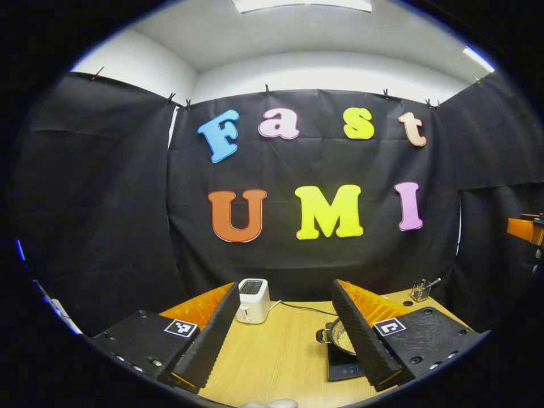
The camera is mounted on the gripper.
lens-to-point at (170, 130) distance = 1.032 meters
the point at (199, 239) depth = 0.907 meters
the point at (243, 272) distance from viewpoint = 0.878 meters
